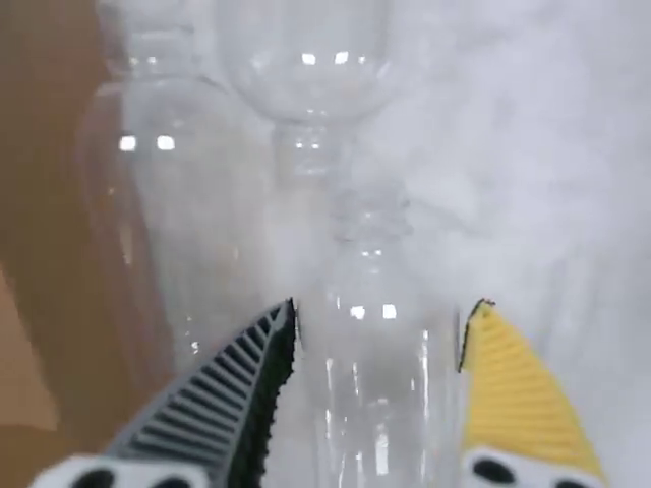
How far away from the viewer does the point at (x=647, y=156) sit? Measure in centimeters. 13.4 cm or so.
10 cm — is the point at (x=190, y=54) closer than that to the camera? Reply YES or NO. NO.
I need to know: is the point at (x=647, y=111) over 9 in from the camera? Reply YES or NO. NO.
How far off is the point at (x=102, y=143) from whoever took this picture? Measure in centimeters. Roughly 15.8 cm.
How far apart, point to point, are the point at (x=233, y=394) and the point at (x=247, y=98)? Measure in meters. 0.093 m
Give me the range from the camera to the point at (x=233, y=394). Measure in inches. About 3.8 in from the camera.
